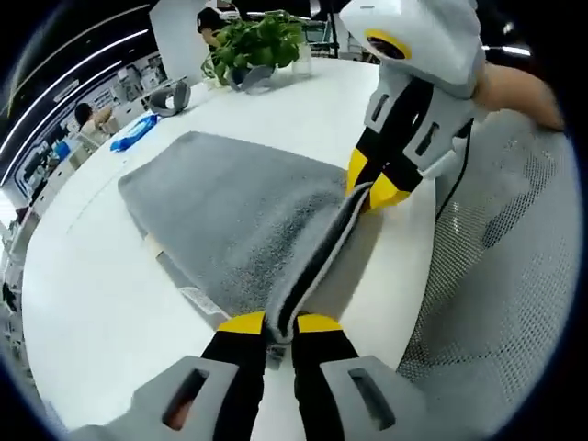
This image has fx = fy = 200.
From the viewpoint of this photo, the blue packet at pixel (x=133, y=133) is 16.0 in away.
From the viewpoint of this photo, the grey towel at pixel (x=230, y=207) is 7.1 in away.
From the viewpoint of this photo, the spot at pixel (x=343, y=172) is 8.1 in away.
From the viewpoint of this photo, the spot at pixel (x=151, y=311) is 5.3 in away.
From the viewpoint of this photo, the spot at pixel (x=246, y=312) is 4.6 in away.
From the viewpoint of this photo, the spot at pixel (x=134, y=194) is 8.6 in away.
